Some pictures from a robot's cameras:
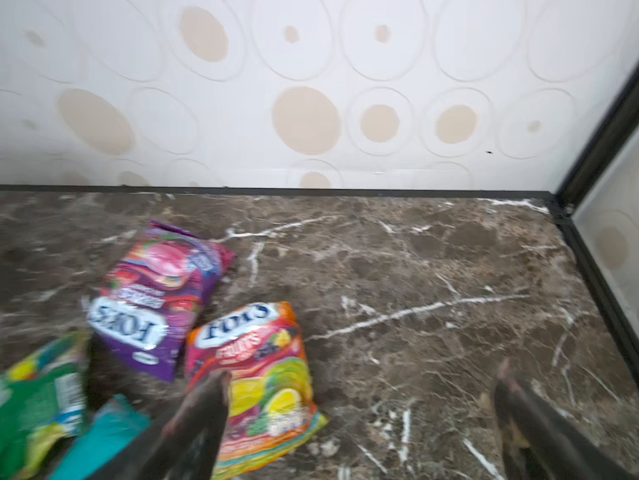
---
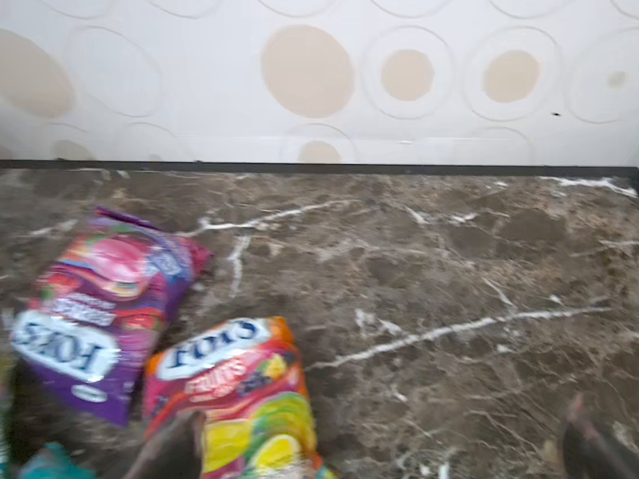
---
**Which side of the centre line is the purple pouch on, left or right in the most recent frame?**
left

